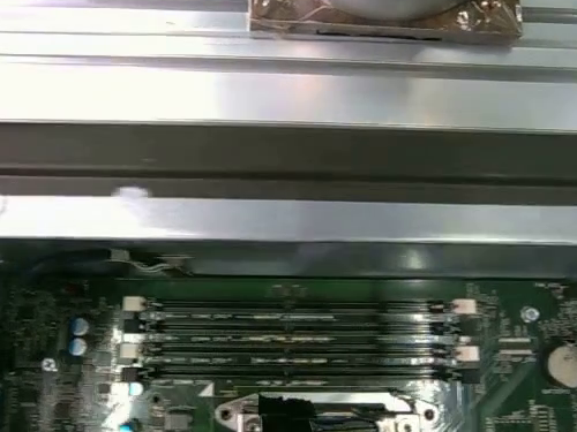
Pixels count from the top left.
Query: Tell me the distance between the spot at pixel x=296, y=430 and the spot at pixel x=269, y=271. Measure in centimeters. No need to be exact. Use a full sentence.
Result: The distance of the spot at pixel x=296, y=430 from the spot at pixel x=269, y=271 is about 9 cm.
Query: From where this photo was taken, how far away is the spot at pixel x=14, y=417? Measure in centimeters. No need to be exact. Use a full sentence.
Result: The distance between the lens and the spot at pixel x=14, y=417 is 20 cm.
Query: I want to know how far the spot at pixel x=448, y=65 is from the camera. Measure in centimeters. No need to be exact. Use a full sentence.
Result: The spot at pixel x=448, y=65 appears at a camera distance of 27 cm.
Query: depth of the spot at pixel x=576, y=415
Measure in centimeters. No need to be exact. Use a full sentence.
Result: Seen from the camera, the spot at pixel x=576, y=415 lies at a depth of 22 cm.
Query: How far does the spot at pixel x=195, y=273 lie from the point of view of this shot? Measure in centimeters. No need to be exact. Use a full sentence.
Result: As far as I can tell, the spot at pixel x=195, y=273 is 22 cm from the camera.
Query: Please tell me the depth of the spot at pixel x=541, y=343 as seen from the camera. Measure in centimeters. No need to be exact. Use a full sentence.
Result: The spot at pixel x=541, y=343 lies at roughly 23 cm from the camera.
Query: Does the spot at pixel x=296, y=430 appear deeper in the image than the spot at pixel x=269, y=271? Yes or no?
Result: No.
